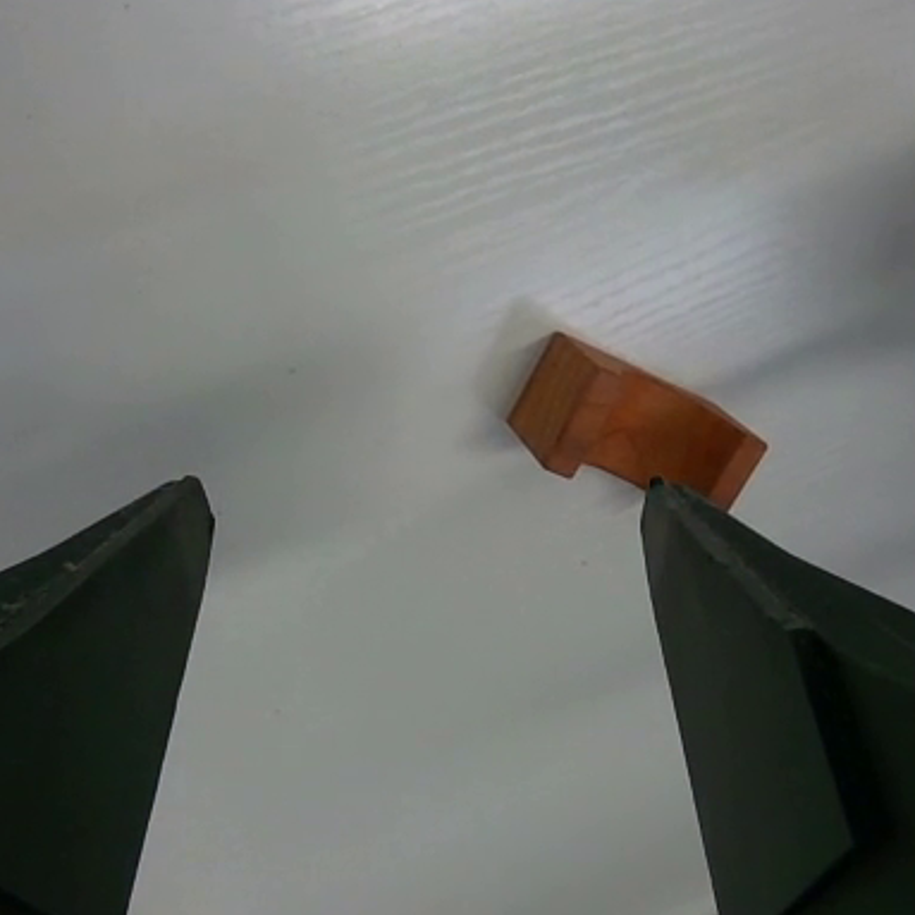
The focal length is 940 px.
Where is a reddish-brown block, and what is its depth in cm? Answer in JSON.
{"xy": [593, 409], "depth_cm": 23.0}
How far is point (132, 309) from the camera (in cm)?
21.8
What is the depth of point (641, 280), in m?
0.254
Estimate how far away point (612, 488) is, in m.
0.276
